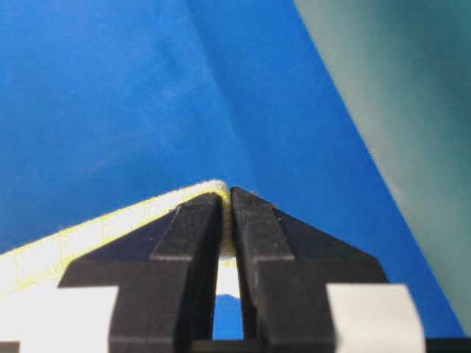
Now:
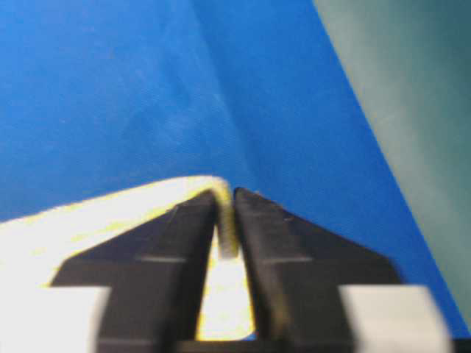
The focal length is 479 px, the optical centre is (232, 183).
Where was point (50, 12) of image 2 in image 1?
out of view
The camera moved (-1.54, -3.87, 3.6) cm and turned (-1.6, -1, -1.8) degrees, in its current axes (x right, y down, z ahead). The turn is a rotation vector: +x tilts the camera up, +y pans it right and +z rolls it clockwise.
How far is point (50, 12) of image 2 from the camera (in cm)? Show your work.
In image 1: out of view, so can't triangulate
Depth ≈ 29.3 cm
